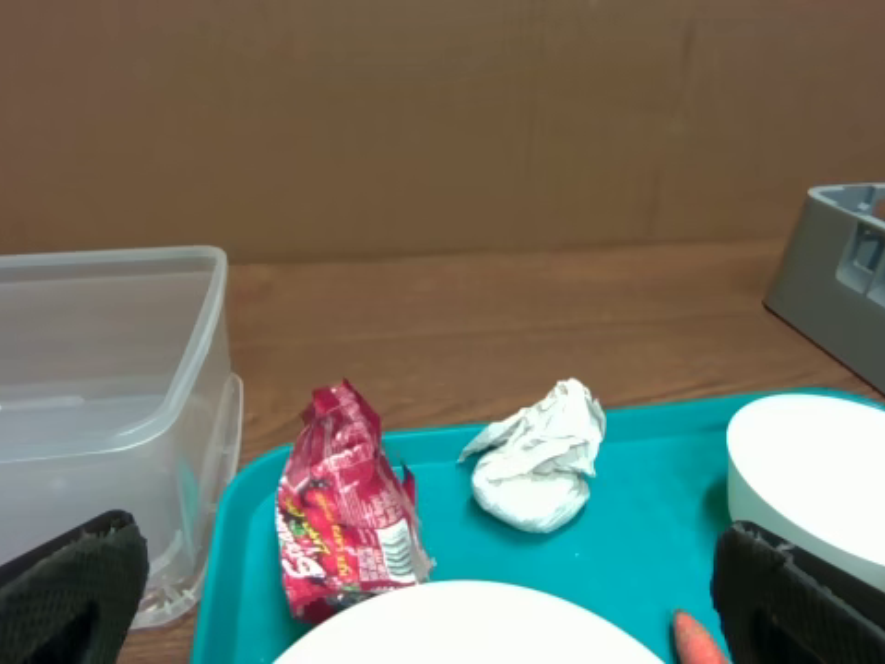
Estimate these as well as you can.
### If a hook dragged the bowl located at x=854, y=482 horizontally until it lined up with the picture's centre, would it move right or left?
Left

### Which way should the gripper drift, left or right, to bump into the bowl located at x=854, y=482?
Right

